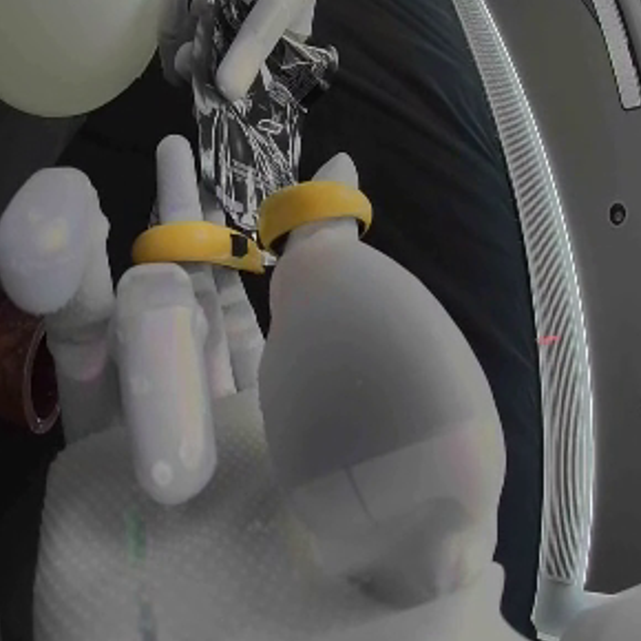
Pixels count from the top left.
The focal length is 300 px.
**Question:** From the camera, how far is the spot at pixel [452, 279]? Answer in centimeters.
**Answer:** Looks like 112.0 centimeters.

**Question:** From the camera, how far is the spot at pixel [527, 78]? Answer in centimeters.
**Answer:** Looks like 125.3 centimeters.

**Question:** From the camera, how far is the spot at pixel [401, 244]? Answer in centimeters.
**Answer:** Looks like 102.4 centimeters.

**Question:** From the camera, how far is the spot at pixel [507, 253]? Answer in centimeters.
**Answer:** Looks like 132.3 centimeters.

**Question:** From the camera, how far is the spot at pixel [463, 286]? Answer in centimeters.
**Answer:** Looks like 114.2 centimeters.

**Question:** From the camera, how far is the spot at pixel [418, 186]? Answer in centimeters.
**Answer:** Looks like 110.5 centimeters.

